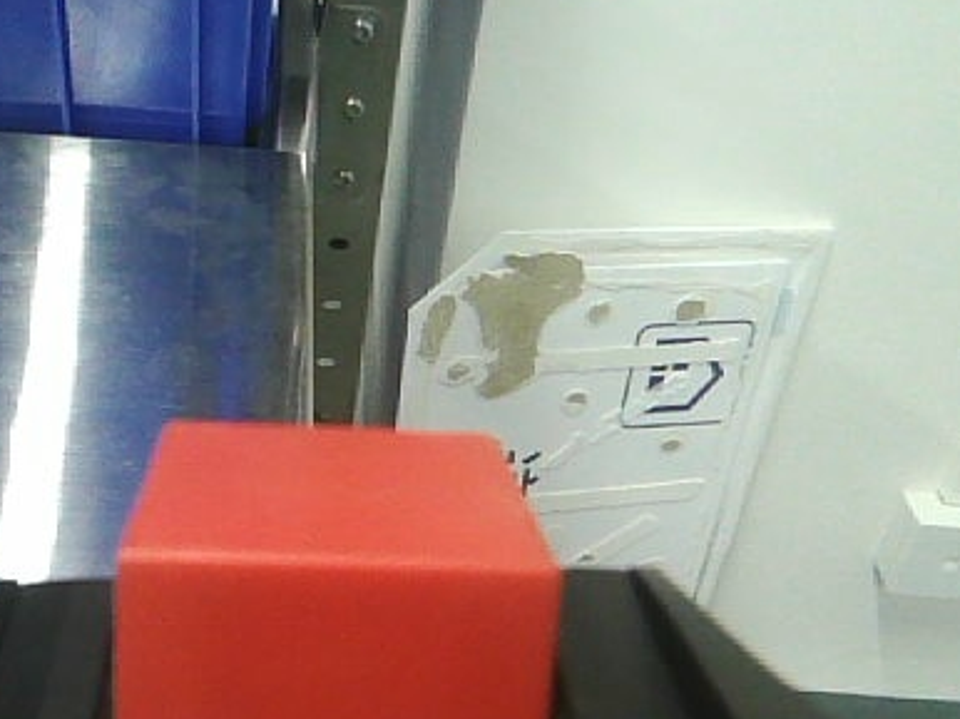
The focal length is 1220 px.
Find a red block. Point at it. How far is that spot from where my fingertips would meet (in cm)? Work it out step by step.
Where the fingertips would meet: pixel (326, 628), depth ≈ 12.0 cm
Red block: pixel (339, 590), depth ≈ 9.0 cm
Ahead = object depth - fingertip depth = 9.0 - 12.0 = -3.0 cm
Right of the fingertips ≈ 0.1 cm
Down from the fingertips ≈ -1.0 cm
Straight-line distance = sqrt(ahead^2 + right^2 + down^2) = sqrt((-3.0)^2 + 0.1^2 + (-1.0)^2) = 3.2 cm
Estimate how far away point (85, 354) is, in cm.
45.4
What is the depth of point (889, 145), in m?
0.846
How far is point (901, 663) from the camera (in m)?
1.188
